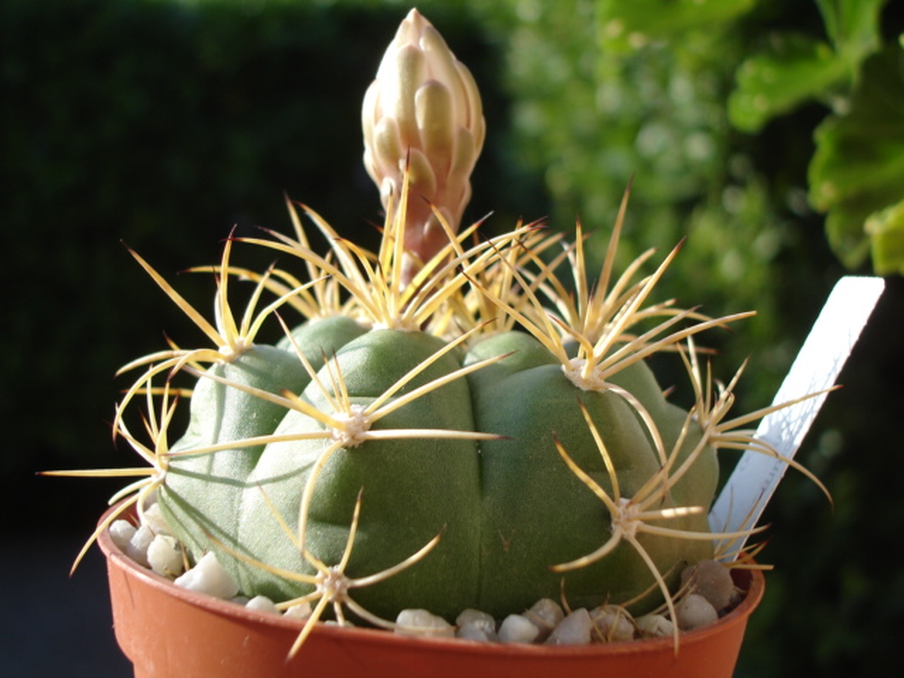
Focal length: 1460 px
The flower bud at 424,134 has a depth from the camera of 207 mm.
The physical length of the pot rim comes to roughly 77 mm.
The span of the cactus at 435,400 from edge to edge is 80 mm.
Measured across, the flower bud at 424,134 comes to 17 mm.
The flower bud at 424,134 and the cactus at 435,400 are 45 mm apart.
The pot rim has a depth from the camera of 164 mm.
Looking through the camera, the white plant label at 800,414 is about 202 mm away.
